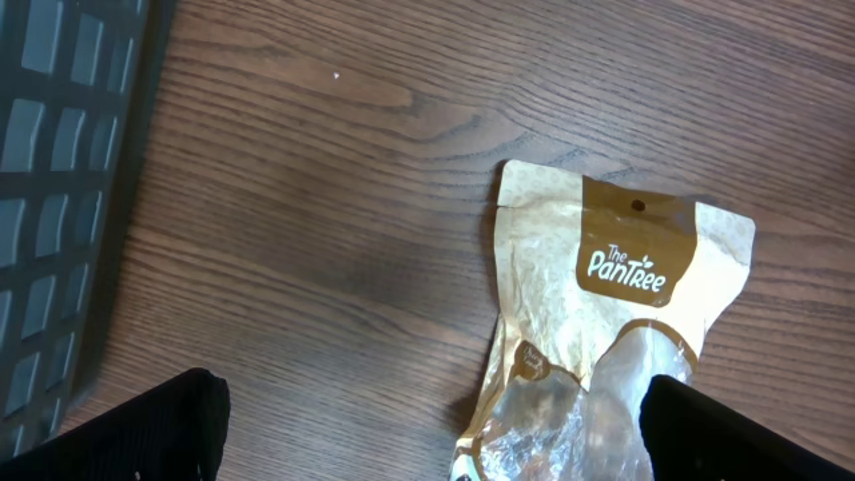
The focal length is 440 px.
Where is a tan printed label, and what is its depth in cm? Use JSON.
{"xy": [639, 235], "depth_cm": 22.8}
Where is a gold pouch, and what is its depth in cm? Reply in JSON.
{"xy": [624, 261], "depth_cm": 22.8}
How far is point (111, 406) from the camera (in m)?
0.27
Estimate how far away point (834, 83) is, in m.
0.24
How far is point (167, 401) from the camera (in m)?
0.08
